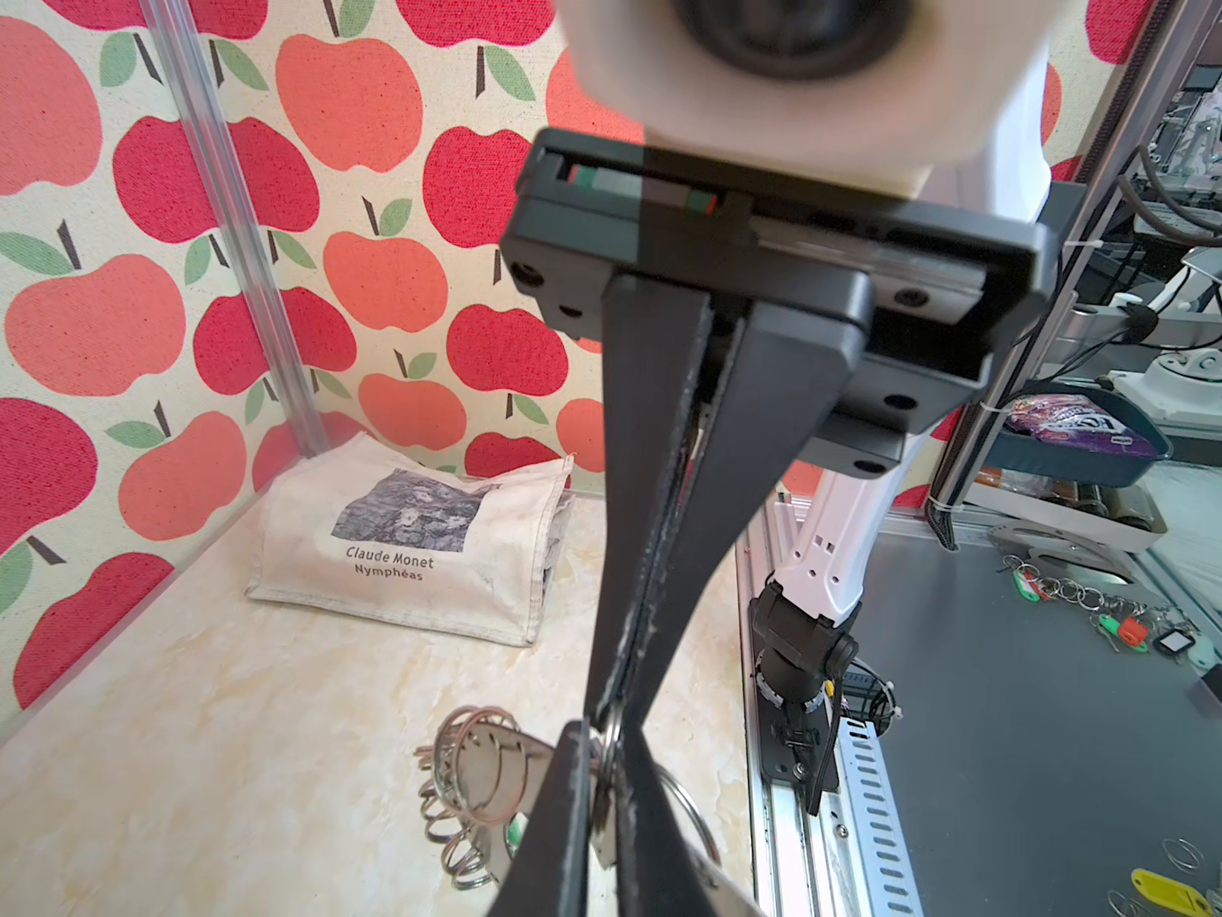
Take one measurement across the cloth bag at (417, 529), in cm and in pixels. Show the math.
Physical size ≈ 35.3 cm
Endpoints: (265, 502), (549, 553)
Size in pixels = √((549 - 265)² + (553 - 502)²) = 289 px
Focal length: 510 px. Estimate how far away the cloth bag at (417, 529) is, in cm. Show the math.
Depth = focal length × physical size / size in pixels = 510 × 35.3 / 289 = 62.3 cm
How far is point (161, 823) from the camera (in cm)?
44.4
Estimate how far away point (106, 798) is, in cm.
45.7
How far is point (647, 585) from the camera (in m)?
0.10
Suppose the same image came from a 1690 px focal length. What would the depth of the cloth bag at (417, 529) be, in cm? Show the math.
Depth = focal length × physical size / size in pixels = 1690 × 35.3 / 289 = 206.4 cm
